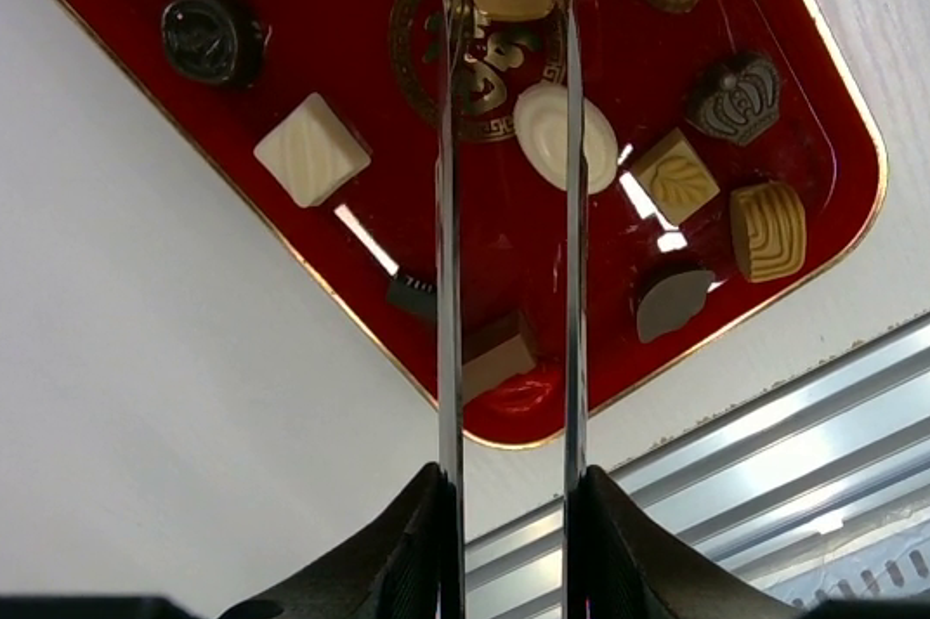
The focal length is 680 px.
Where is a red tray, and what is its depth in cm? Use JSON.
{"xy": [349, 44], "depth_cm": 20.8}
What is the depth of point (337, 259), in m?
0.23
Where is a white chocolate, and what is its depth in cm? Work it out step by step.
Position in the image: (311, 155)
Edges: (279, 181), (345, 125)
Apparent size = √((345 − 279)² + (181 − 125)²) = 87 px
Physical size ≈ 2.7 cm
Depth = focal length × physical size / apparent size = 680 × 2.7 / 87 = 21.1 cm
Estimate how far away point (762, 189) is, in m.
0.21
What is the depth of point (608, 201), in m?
0.23
